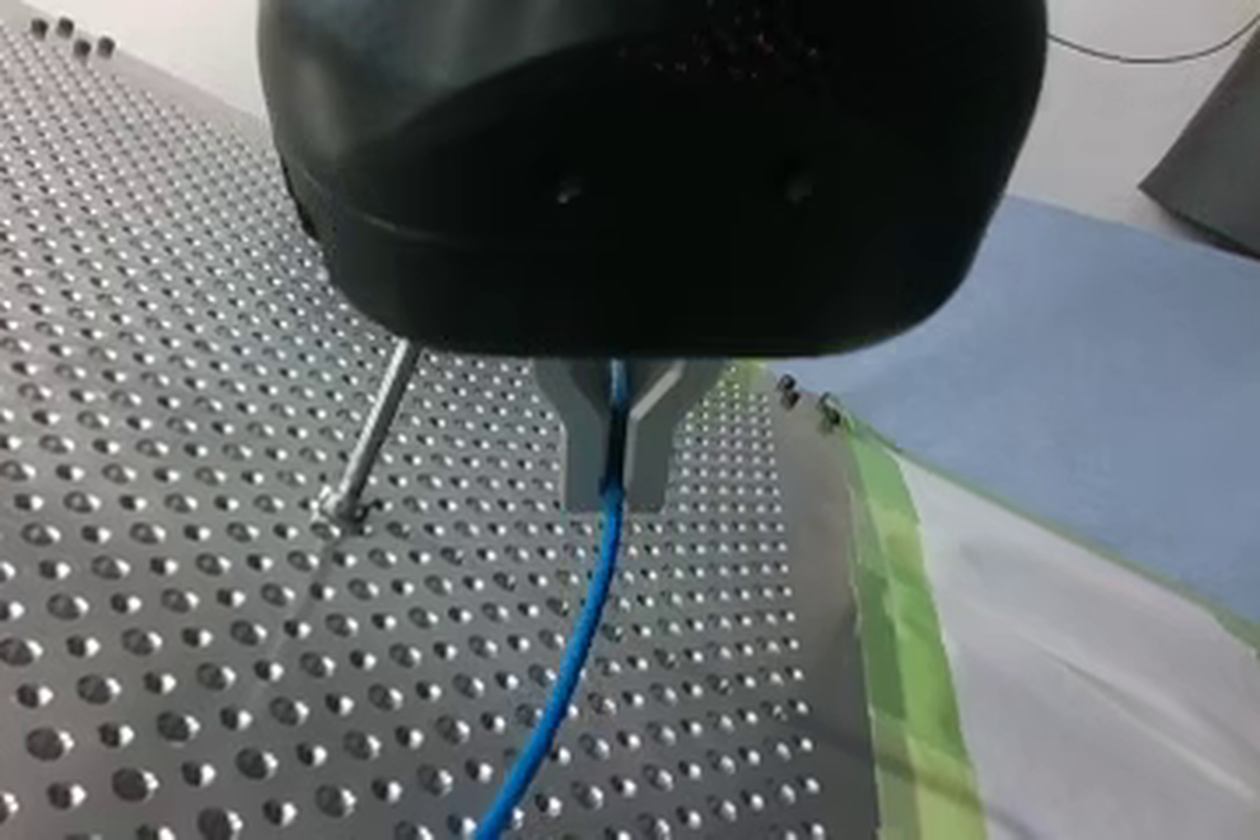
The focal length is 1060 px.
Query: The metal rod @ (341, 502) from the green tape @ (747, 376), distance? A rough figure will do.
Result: Roughly 400 millimetres.
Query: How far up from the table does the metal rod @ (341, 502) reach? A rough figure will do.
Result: Roughly 61 millimetres.
